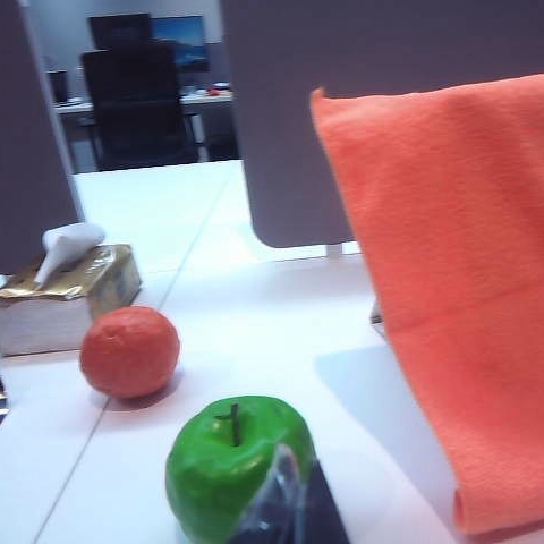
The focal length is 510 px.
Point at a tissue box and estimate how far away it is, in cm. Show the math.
Pixel: (27, 320)
Edges: (55, 272), (71, 348)
Apparent size = sqrt((71 - 55)**2 + (348 - 272)**2) = 78 px
Actual size ~ 7.6 cm
Distance from the camera = focal length * actual size / apparent size = 510 * 7.6 / 78 = 49.7 cm
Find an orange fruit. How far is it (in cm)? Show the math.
Pixel: (130, 346)
Edges: (129, 306), (129, 397)
Apparent size = 397 - 306 = 91 px
Actual size ~ 7.0 cm
Distance from the camera = focal length * actual size / apparent size = 510 * 7.0 / 91 = 39.2 cm
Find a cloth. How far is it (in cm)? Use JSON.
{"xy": [524, 210], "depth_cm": 29.7}
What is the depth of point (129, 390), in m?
0.40
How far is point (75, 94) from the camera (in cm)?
362.6
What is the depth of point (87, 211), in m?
0.96
